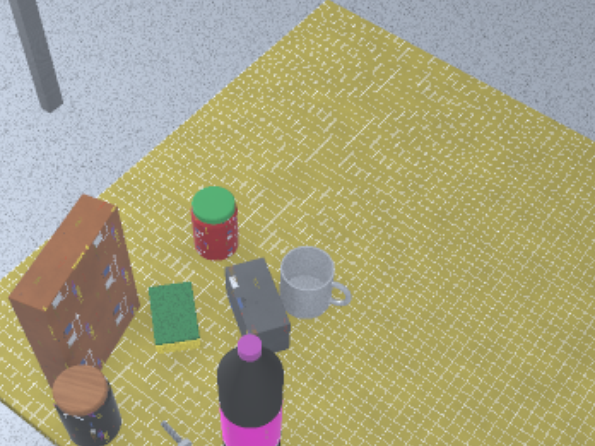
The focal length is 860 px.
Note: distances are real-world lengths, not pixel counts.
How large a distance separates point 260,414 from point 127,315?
0.37 meters

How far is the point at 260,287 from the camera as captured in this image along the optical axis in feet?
4.50

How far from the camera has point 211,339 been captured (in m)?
1.41

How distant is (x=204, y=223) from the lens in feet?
4.65

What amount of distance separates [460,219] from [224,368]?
65.0 cm

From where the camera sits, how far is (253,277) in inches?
54.47

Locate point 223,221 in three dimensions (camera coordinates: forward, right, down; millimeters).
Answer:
(1413, -122, -2)

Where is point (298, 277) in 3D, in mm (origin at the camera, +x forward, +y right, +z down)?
(1480, 2, 95)

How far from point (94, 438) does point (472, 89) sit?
1.03 m

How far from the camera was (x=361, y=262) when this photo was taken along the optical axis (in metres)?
1.51

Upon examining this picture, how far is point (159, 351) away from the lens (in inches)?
54.19

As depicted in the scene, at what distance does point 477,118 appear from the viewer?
1.73 m

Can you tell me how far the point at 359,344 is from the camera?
1409 millimetres

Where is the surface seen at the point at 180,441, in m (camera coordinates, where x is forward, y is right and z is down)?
(1.279, -0.177, 0.331)

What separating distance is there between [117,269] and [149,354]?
6.82 inches

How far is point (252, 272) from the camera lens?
4.558ft
